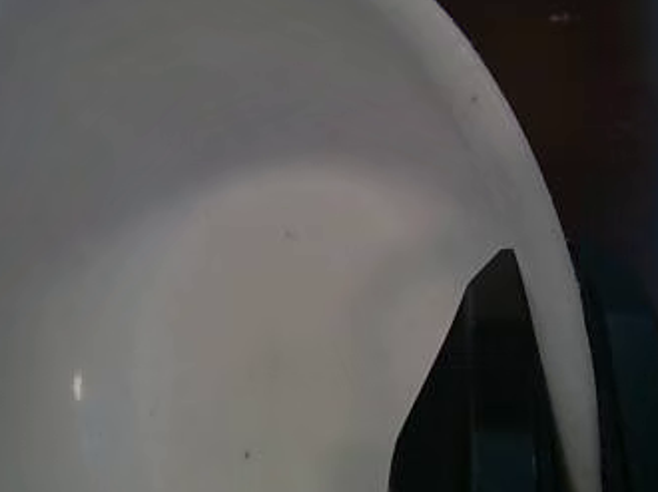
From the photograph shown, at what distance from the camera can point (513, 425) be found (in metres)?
0.07

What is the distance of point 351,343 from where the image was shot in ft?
0.43

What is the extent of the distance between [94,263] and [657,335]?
0.349 ft

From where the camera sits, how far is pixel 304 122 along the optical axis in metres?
0.13

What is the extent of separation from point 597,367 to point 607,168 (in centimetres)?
31.2

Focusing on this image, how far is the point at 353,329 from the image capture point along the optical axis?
0.13 metres

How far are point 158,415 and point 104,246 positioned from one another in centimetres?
3.1

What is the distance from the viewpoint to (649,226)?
12.49 inches

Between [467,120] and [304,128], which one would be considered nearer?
[467,120]

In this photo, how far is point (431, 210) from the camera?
4.73 inches

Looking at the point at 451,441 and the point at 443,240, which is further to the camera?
the point at 443,240

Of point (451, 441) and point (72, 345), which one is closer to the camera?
point (451, 441)

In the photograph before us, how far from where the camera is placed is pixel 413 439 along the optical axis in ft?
0.24

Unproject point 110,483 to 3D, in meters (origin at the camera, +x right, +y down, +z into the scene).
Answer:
(-0.036, 0.040, 0.150)

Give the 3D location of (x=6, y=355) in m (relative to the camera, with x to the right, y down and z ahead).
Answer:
(-0.054, 0.018, 0.151)

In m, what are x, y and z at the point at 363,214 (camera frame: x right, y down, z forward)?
(0.006, -0.005, 0.129)

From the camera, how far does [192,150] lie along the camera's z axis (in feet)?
0.47

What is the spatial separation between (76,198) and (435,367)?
90 mm

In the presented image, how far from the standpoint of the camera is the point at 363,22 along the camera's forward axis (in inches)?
3.83

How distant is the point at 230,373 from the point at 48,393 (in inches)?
1.31

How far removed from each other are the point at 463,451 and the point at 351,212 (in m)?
0.07
